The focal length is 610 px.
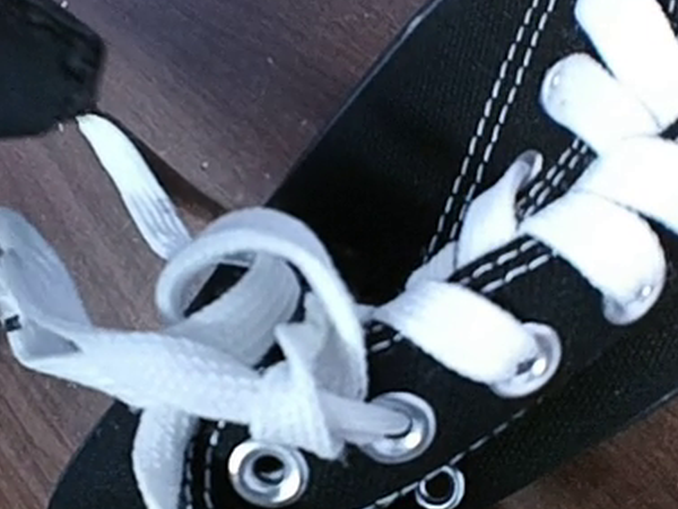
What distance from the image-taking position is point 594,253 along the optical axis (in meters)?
0.066

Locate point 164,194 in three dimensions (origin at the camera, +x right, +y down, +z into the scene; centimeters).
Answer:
(-4.7, -1.6, 16.0)

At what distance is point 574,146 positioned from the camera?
7.6 cm

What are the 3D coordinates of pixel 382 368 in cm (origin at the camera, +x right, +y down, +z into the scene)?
(0.5, 1.3, 6.8)

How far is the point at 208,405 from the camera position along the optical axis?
64 millimetres

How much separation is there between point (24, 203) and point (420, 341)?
0.554 feet

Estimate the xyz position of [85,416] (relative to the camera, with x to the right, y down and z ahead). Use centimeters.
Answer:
(-7.5, 4.9, 16.7)

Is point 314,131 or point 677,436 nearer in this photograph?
point 677,436

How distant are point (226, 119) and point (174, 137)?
1.8 centimetres

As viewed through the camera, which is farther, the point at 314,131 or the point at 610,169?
the point at 314,131

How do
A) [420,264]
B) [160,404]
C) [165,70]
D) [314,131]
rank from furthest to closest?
[165,70]
[314,131]
[420,264]
[160,404]

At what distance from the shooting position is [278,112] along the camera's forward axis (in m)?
0.148

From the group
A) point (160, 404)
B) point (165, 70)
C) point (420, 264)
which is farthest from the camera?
point (165, 70)

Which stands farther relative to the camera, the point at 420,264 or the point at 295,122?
the point at 295,122

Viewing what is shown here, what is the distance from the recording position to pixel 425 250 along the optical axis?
0.100 m

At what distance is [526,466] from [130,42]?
15.9 cm

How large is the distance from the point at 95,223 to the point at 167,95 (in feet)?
0.143

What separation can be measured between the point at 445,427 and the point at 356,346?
0.015m

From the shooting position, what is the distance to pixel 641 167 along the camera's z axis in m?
0.066

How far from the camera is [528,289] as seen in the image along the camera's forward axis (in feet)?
0.220

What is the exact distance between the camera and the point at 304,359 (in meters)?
0.064

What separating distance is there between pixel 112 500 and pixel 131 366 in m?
0.067

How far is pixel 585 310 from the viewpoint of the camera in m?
0.066
